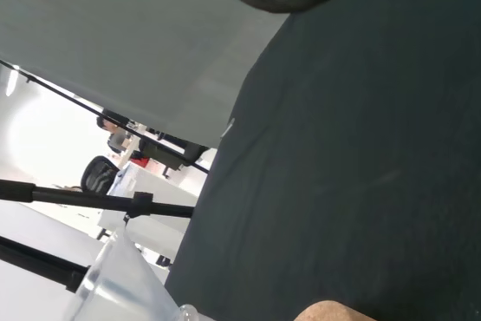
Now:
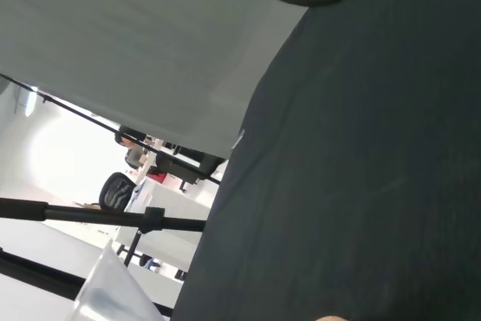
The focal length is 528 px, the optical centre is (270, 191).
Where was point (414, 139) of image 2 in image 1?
[408, 134]
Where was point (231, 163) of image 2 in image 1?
[220, 153]
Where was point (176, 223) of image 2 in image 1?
[164, 209]
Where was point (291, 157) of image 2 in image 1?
[283, 147]
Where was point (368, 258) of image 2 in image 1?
[361, 246]
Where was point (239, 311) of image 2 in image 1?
[229, 295]
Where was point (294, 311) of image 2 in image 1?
[286, 296]
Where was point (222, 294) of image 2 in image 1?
[211, 279]
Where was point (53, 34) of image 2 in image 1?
[42, 14]
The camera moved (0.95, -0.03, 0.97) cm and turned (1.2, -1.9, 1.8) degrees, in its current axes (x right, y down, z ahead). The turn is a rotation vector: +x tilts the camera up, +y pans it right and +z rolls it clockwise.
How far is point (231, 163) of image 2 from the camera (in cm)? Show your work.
Match in image 1: (220, 153)
Lens distortion: small
Without the rotation = (220, 153) rotated by (-1.2, 1.9, -1.8) degrees = (237, 165)
Disparity in x = 237 - 231 = 6 px, too small to triangulate
Depth by eye ≈ 83.3 cm
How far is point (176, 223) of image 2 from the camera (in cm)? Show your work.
Match in image 1: (164, 209)
Lens distortion: small
Without the rotation = (164, 209) rotated by (-1.2, 1.9, -1.8) degrees = (183, 223)
Disparity in x = 183 - 176 = 7 px, too small to triangulate
Depth by eye ≈ 84.2 cm
